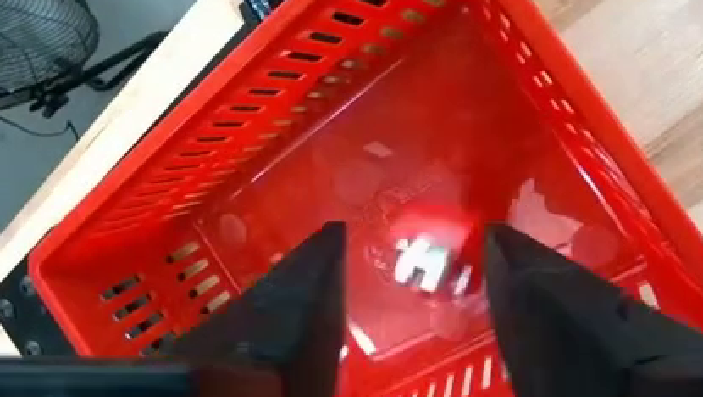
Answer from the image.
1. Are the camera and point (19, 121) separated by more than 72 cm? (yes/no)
Yes
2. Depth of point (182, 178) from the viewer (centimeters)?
Approx. 16.0 cm
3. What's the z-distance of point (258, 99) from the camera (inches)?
Approx. 5.4 in
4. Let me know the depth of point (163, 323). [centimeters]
Approx. 18.3 cm
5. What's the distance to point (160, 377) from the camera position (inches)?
Approx. 1.4 in
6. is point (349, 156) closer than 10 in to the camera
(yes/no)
Yes
